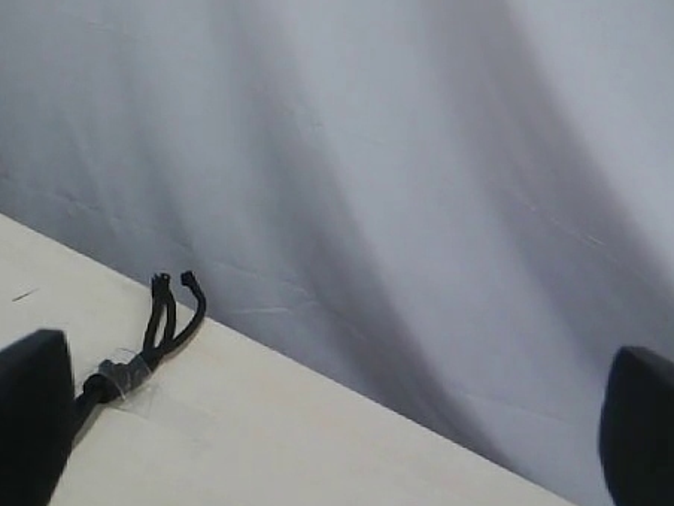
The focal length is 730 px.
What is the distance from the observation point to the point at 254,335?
39.92 inches

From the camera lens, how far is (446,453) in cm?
58.9

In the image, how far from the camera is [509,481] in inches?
23.12

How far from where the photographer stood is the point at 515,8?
0.71m

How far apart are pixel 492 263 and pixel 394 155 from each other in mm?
168

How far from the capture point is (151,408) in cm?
53.4

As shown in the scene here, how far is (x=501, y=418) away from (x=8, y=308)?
590 mm

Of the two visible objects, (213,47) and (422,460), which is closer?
(422,460)

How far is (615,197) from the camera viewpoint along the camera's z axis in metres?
0.75

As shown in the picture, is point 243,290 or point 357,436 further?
point 243,290

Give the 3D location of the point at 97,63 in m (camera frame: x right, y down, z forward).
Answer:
(-0.302, -0.239, 0.910)

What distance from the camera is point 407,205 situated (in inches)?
33.49

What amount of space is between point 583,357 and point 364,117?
1.223ft

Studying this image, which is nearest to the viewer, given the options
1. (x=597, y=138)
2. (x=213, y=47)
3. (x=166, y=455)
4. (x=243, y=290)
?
(x=166, y=455)

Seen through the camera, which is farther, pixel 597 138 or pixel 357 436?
pixel 597 138

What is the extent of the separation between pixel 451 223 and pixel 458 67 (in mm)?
180

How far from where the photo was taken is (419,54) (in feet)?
2.53

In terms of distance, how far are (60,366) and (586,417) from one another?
861mm

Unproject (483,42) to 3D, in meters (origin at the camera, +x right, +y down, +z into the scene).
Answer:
(0.149, -0.213, 0.736)

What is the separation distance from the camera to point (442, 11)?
74.1cm

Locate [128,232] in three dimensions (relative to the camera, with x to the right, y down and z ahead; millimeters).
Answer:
(-285, -29, 1001)

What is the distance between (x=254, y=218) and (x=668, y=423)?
2.780ft

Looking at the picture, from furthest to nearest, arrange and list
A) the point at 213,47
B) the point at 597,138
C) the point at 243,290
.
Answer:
the point at 243,290 → the point at 213,47 → the point at 597,138
